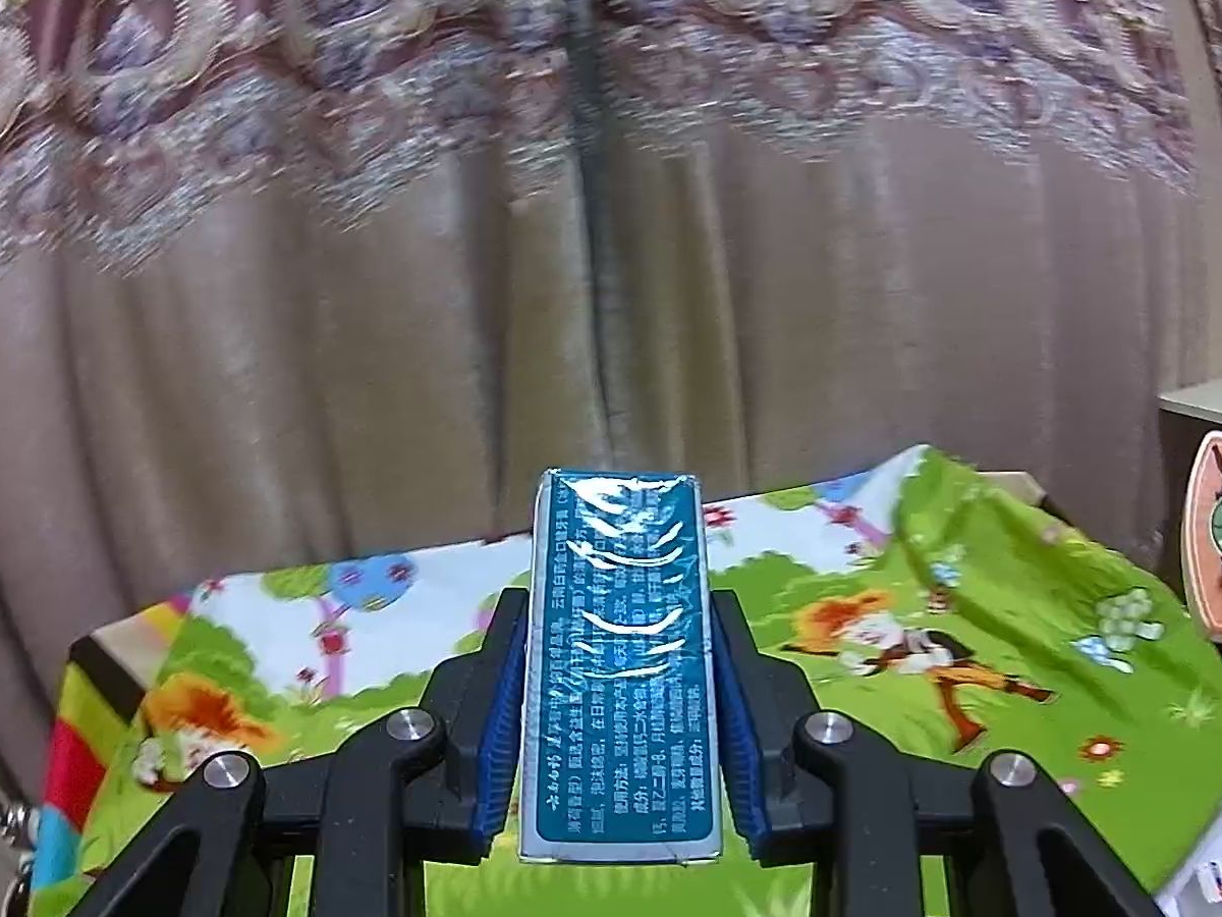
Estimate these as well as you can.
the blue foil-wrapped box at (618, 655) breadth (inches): 1.2
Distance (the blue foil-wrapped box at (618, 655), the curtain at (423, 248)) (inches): 22.7
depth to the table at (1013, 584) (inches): 19.5
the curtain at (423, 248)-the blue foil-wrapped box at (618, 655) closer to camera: blue foil-wrapped box
